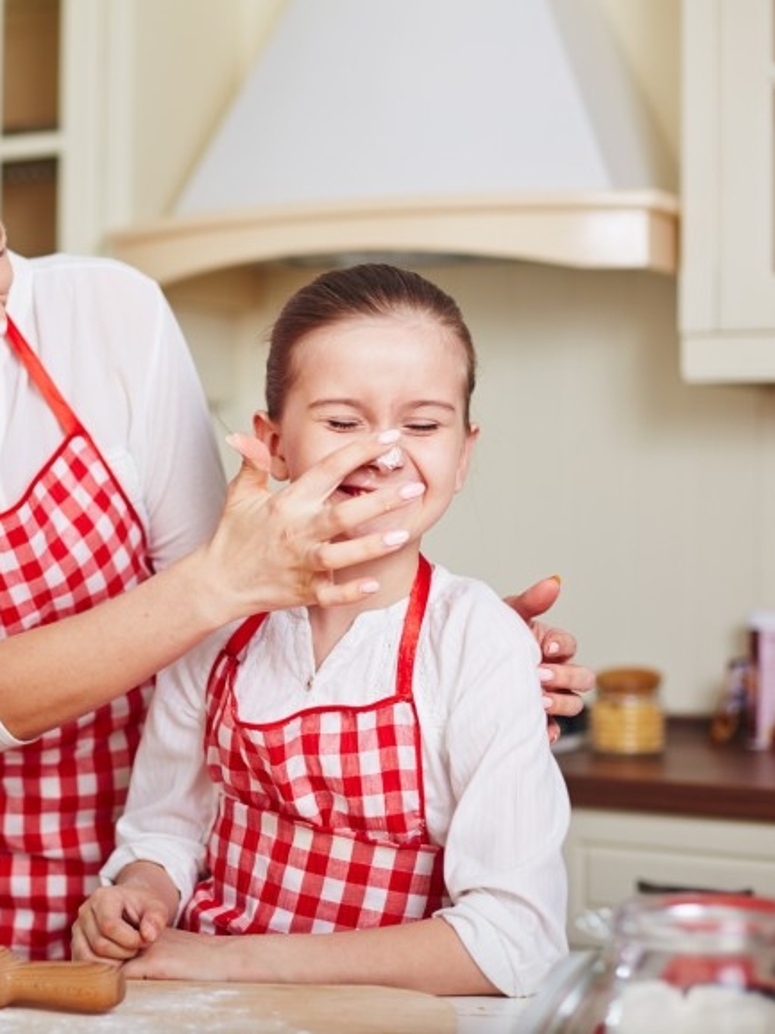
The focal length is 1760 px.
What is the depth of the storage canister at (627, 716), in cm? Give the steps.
Edge pixels: (627, 666), (627, 756)
True size ≈ 12.3 cm
Size in the image = 756 - 666 = 90 px
Distance = focal length × true size / size in the image = 1760 × 12.3 / 90 = 240.5 cm
